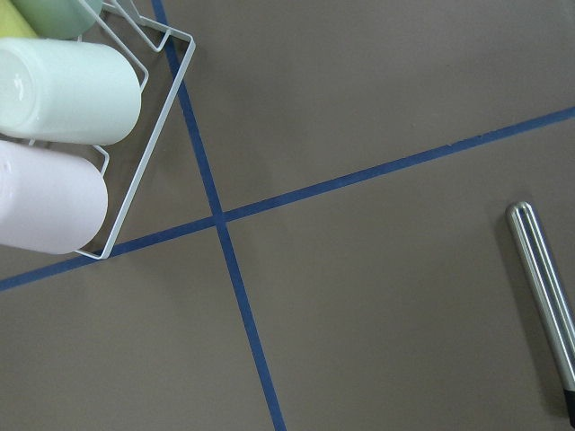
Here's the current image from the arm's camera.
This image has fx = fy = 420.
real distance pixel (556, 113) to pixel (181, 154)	371 millimeters
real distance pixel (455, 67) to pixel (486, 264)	196 millimeters
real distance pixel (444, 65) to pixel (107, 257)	376 millimeters
